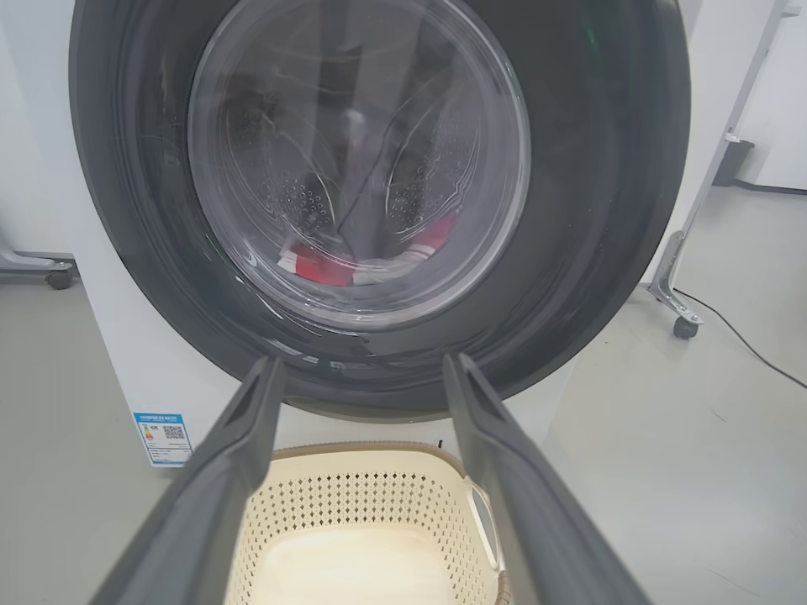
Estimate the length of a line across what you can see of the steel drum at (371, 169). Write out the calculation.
True size ≈ 31.5 cm
Edges: (190, 169), (527, 169)
Size in the image = 527 − 190 = 337 px
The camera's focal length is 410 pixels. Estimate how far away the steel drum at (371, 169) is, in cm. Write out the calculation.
Distance = focal length × true size ÷ size in the image = 410 × 31.5 ÷ 337 = 38.3 cm
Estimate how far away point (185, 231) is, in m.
0.382
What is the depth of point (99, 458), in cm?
56.9
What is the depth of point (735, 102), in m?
0.845
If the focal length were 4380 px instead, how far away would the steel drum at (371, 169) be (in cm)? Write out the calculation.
Distance = focal length × true size ÷ size in the image = 4380 × 31.5 ÷ 337 = 409.4 cm
